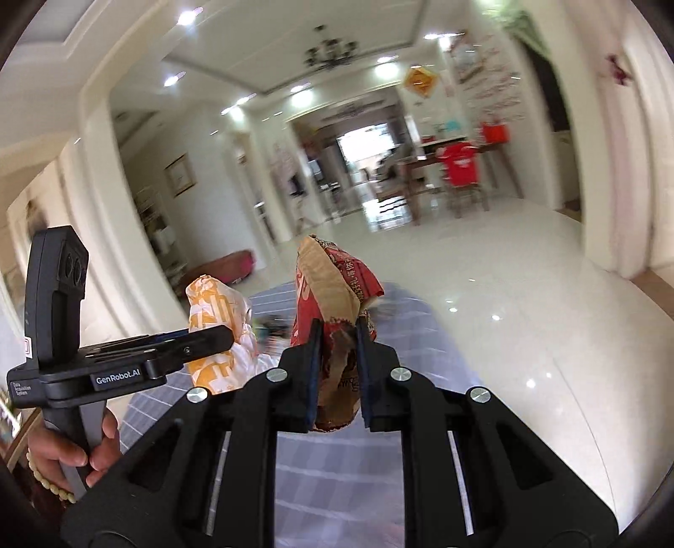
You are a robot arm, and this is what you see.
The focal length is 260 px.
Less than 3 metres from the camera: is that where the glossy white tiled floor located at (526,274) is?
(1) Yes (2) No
(1)
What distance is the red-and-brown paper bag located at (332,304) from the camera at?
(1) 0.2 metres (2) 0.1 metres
(2)
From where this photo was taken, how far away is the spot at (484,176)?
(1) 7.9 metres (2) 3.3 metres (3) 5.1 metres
(2)
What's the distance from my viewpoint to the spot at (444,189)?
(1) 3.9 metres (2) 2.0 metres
(1)
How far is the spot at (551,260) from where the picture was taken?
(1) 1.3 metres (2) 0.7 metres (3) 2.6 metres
(1)
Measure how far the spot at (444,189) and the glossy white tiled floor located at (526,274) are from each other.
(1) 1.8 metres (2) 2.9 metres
(2)
